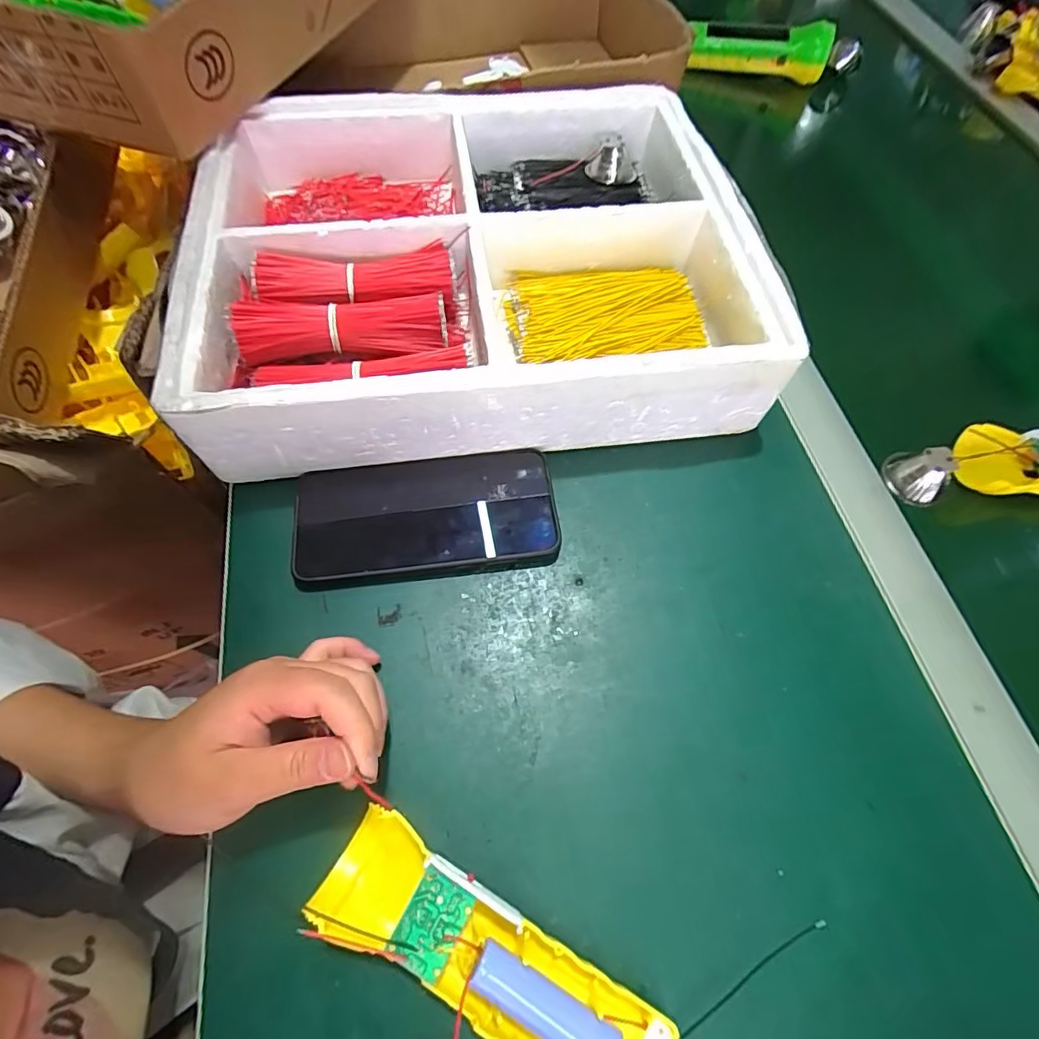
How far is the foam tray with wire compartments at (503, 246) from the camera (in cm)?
40.8
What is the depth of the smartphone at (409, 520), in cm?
34.3
